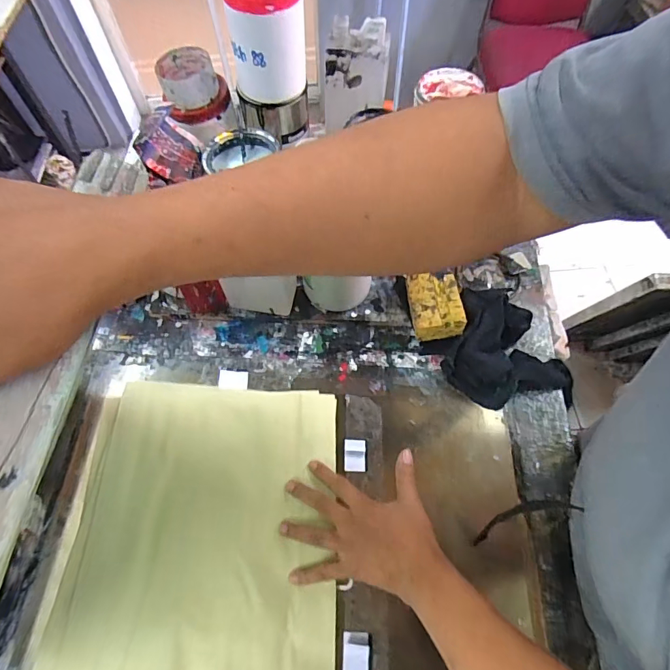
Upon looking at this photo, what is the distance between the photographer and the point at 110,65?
6.023 feet

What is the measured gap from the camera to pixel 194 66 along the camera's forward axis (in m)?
0.645

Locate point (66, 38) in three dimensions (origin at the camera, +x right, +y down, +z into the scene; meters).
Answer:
(-1.045, -1.150, 1.625)

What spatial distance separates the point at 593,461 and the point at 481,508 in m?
0.195

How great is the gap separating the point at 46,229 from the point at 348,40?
59.4 centimetres

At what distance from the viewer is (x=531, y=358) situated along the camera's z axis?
0.631 metres

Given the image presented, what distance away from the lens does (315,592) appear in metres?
0.493

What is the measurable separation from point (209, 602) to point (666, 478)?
0.443 metres

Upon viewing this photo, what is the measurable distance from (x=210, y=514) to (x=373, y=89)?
65.0cm

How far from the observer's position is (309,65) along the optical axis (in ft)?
6.346

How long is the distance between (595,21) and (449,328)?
188.1 cm

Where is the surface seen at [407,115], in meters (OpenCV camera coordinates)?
(0.039, -0.119, 0.234)

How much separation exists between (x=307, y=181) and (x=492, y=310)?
47.6 cm

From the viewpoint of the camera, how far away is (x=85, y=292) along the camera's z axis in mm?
179

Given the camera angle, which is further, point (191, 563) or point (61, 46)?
point (61, 46)

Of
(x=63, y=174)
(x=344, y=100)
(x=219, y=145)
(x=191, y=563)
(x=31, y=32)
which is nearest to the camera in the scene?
(x=191, y=563)

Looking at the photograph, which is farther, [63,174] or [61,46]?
[61,46]

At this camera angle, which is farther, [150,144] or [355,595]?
[150,144]

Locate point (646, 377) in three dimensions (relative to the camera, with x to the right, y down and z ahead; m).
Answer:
(0.212, 0.029, 0.302)

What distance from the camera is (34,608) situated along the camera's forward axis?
49.6 cm

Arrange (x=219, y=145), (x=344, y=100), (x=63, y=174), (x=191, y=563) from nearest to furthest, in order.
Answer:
1. (x=191, y=563)
2. (x=63, y=174)
3. (x=219, y=145)
4. (x=344, y=100)

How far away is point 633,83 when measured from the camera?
0.198 m

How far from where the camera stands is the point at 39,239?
16.8 centimetres
